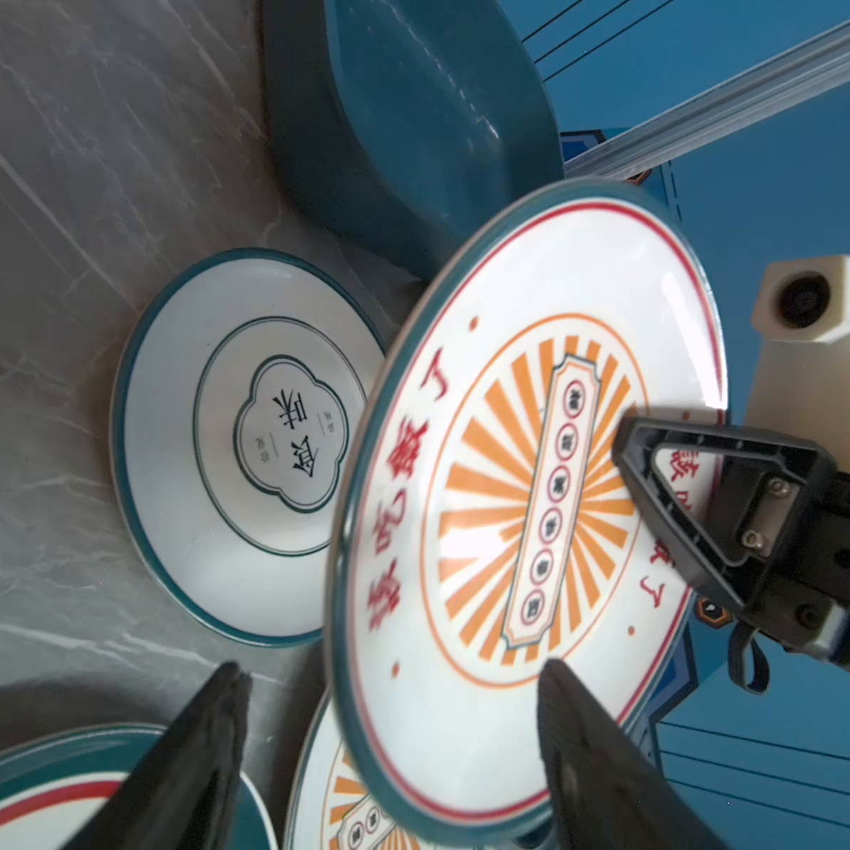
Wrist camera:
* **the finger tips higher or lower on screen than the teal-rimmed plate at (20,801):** Higher.
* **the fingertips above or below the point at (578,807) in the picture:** Above.
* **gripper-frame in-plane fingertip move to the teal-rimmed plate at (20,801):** Left: 4.3 in, then down: 2.8 in.
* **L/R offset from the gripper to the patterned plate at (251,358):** Left: 2.7 in.
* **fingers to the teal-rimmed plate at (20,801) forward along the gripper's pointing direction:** 0.7 in.
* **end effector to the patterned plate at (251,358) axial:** 6.7 in.
